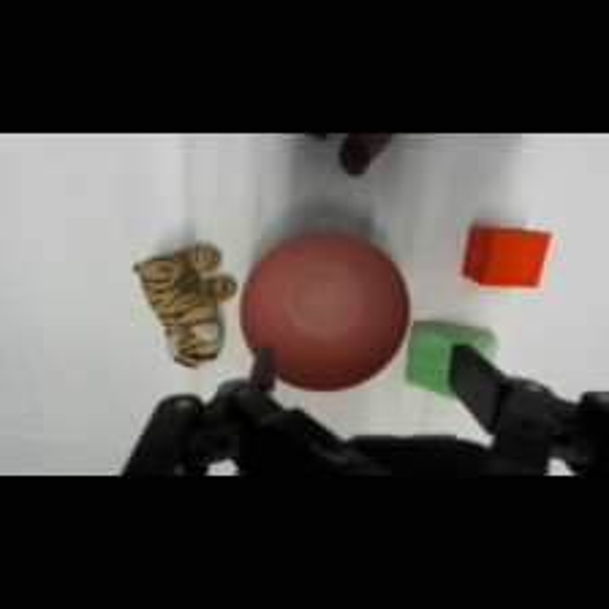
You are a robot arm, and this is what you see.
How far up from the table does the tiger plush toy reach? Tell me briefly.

The tiger plush toy rises 7.6 centimeters from the table.

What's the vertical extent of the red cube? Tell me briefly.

The red cube stands 5.2 centimeters high.

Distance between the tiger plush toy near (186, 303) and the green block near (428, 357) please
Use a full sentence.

Measured point to point, the tiger plush toy near (186, 303) and the green block near (428, 357) are 28.1 centimeters apart.

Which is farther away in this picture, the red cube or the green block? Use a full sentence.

Comparing the red cube with the green block, the object at greater depth is the green block.

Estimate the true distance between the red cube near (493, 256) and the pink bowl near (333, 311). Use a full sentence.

Taking depth into account, the red cube near (493, 256) and the pink bowl near (333, 311) are 18.0 centimeters apart.

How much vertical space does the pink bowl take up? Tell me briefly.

The pink bowl rises 5.6 centimeters from the table.

